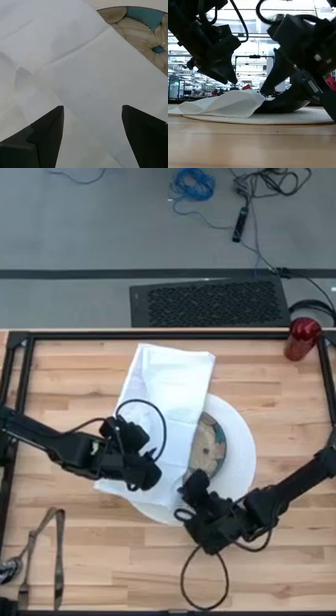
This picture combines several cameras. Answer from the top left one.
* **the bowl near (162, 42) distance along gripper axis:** 12 cm
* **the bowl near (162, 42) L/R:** Right
